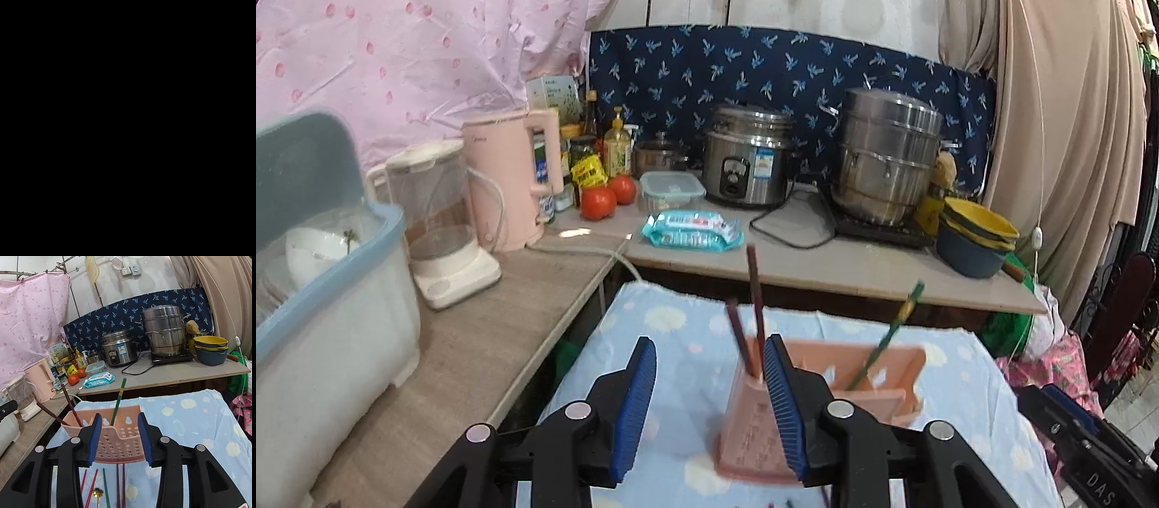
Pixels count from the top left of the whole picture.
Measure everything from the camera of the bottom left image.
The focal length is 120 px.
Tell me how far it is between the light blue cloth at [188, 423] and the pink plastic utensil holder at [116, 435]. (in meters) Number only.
0.25
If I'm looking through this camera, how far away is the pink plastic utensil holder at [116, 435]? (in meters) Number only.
0.23
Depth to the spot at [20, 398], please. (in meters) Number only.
0.48
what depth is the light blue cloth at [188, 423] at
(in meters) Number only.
0.35
